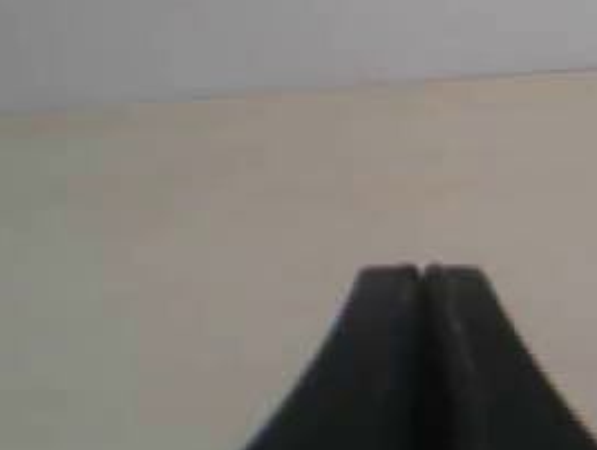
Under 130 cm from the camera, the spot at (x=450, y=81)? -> yes
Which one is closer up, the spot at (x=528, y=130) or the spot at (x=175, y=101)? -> I'd say the spot at (x=528, y=130).
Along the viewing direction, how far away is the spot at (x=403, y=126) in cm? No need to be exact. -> The camera is 65 cm from the spot at (x=403, y=126).
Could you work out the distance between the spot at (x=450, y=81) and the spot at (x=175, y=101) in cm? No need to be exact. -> 18 cm
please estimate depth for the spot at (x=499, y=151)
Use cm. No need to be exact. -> About 60 cm from the camera.
